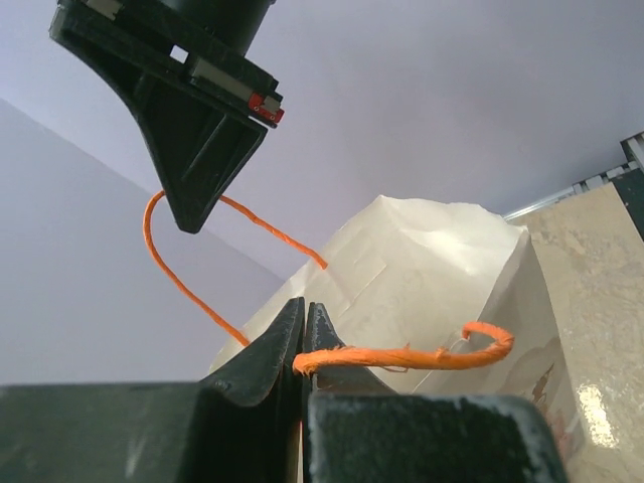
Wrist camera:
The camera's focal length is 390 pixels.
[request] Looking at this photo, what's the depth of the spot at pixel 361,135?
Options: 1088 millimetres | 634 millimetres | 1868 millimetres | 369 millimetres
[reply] 634 millimetres
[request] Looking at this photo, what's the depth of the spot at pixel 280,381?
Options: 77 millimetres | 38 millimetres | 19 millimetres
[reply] 77 millimetres
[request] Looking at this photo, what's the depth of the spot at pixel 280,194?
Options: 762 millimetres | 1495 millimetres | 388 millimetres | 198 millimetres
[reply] 762 millimetres
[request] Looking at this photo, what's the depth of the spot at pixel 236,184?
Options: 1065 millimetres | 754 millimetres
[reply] 754 millimetres
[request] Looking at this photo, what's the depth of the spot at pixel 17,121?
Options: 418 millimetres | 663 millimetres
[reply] 663 millimetres
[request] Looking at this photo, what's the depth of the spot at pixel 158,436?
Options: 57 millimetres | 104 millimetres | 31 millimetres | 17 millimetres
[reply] 31 millimetres
